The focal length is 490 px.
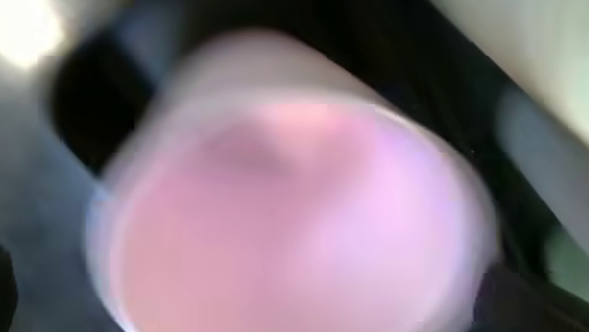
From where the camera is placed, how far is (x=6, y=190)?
0.171m

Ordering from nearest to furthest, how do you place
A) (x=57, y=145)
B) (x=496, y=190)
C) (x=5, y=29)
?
(x=5, y=29)
(x=57, y=145)
(x=496, y=190)

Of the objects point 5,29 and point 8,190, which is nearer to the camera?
point 5,29

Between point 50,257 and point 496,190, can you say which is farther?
point 496,190

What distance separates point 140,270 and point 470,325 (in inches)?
7.91

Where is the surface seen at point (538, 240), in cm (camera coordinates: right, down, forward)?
(11.0, 3.4, 24.5)

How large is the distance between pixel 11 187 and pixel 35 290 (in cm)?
5.0

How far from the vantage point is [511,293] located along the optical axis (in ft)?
0.311

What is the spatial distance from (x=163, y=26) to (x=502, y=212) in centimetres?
16.7

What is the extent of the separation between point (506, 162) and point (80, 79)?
0.176m

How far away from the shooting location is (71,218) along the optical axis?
183 mm

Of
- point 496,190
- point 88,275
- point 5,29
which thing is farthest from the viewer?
point 496,190

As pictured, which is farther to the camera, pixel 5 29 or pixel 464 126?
pixel 464 126

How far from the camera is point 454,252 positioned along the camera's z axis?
4.42 inches

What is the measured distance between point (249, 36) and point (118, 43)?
4.5 cm

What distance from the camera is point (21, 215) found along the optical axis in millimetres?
177

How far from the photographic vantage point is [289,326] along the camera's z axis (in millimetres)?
119

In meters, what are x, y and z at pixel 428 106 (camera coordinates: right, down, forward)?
(0.051, -0.024, 0.200)

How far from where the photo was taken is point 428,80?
195mm

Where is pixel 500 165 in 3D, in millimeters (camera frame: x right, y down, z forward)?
(85, -1, 221)

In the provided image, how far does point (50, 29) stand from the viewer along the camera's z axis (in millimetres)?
152

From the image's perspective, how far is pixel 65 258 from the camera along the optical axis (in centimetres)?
19.0

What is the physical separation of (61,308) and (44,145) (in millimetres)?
77
